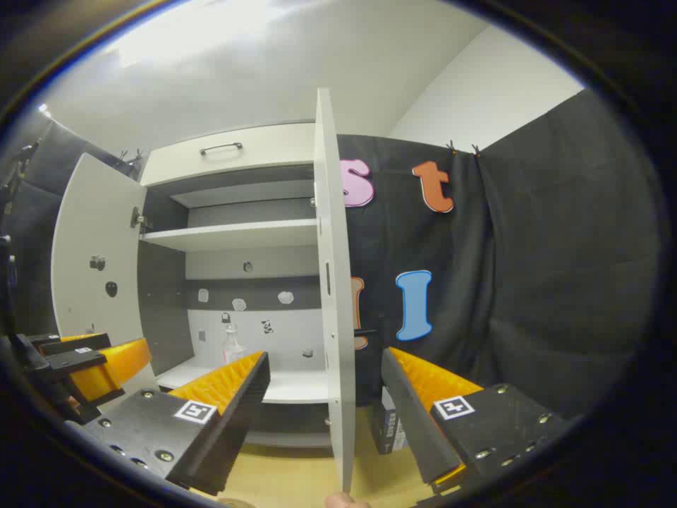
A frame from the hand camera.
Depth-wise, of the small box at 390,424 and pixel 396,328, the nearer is the small box at 390,424.
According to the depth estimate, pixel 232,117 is 1489 mm from the camera.
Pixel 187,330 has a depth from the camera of 601 mm.
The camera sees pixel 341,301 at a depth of 198 mm.
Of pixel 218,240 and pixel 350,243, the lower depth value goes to pixel 218,240.
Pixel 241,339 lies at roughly 654 mm from the camera.
